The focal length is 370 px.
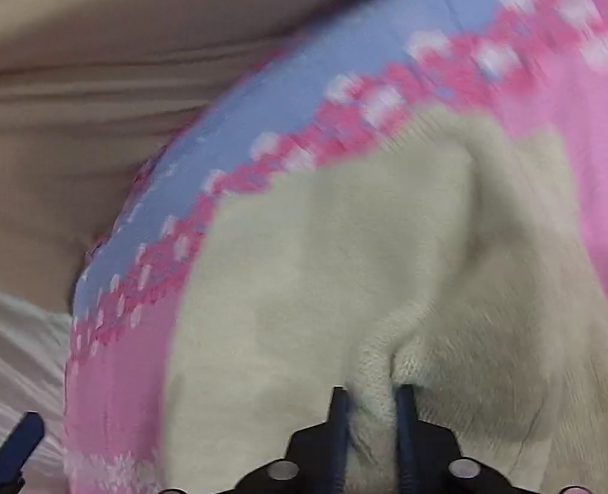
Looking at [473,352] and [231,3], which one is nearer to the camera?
[473,352]

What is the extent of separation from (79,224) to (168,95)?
0.411 m

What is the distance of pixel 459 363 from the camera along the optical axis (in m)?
0.097

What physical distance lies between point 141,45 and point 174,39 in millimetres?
46

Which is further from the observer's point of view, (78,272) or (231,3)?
(78,272)

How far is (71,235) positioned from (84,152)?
26.8 centimetres

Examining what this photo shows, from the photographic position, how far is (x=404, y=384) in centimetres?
10.2

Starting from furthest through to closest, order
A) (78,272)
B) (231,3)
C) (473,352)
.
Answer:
1. (78,272)
2. (231,3)
3. (473,352)

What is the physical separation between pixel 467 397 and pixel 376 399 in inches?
1.07

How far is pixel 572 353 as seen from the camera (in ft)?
0.291

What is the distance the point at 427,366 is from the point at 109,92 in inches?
23.46

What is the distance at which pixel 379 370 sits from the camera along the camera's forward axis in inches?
4.26

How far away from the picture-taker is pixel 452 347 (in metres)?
0.101

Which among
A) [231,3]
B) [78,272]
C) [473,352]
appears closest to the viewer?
[473,352]

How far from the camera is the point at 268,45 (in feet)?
1.471

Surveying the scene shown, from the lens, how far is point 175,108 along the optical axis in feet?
1.827

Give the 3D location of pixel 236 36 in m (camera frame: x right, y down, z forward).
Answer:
(-0.096, -0.273, 0.419)

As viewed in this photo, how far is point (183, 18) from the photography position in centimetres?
36.3

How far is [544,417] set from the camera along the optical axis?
8.0cm

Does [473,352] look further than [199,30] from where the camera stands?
No

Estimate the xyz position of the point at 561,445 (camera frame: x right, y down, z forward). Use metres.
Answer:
(0.079, 0.060, 0.082)

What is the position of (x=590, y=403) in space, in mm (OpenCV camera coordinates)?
(88, 46, 82)
